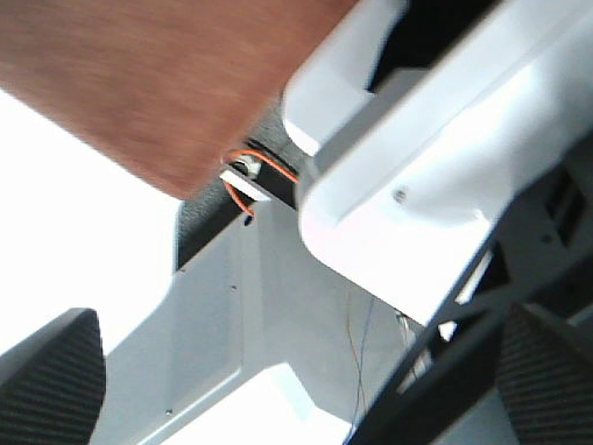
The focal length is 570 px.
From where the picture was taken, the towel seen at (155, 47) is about 16.6 cm away.
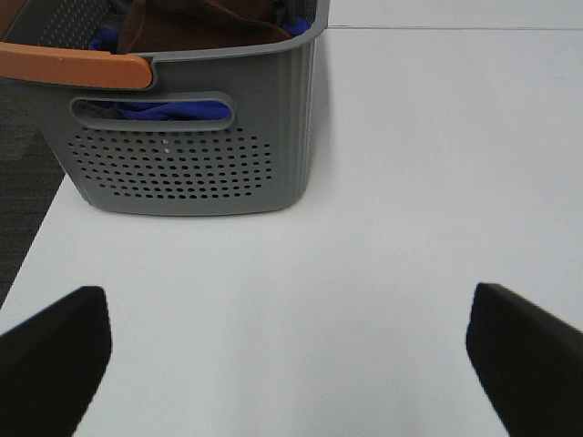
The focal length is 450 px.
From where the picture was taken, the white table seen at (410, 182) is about 47.9 cm away.
